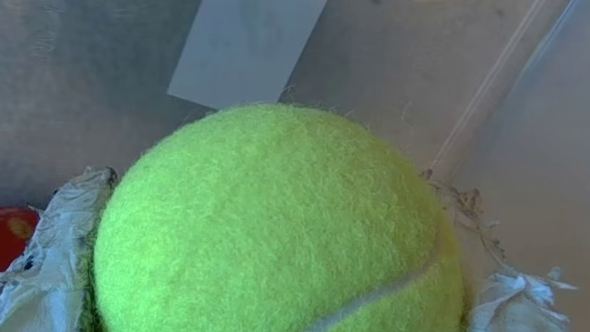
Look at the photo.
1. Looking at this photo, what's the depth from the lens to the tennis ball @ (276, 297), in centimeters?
8.2
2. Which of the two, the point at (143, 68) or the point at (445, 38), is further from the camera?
point at (445, 38)
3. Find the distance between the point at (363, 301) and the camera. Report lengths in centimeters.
8.5
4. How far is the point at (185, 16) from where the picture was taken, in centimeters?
15.8
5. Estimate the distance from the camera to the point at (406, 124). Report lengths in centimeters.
19.8
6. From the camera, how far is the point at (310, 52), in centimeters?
17.4
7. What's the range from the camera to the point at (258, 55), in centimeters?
16.9
